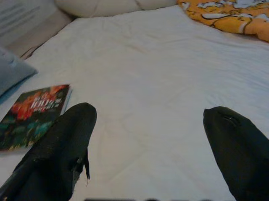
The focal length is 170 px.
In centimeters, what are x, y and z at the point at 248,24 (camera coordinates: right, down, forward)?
(40.5, -27.9, 62.7)

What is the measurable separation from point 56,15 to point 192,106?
103.2 cm

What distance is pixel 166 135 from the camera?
1.136ft

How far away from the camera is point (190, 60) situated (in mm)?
563

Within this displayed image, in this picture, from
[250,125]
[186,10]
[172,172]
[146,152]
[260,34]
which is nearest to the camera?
[250,125]

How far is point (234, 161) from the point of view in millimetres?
73

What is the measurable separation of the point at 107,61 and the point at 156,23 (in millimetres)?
430

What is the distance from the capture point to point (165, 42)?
27.16 inches

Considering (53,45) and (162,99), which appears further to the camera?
(53,45)

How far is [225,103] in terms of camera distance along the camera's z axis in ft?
1.295

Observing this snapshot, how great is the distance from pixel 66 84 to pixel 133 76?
0.641ft

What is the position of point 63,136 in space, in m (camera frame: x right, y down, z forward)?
(-0.028, 0.013, 0.067)

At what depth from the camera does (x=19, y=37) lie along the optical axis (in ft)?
2.565

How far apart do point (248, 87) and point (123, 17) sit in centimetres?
84.2

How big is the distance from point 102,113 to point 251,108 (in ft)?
1.093

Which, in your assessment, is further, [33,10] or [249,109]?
[33,10]

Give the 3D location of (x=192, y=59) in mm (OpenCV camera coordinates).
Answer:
(182, -137, 564)

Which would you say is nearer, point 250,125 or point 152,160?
point 250,125

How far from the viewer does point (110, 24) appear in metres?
0.966

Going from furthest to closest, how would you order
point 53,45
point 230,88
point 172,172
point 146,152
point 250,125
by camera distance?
point 53,45 > point 230,88 > point 146,152 > point 172,172 > point 250,125

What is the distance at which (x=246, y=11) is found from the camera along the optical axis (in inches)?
32.84

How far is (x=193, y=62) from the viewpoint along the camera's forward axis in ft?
1.800

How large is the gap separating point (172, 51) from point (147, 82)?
0.209 meters
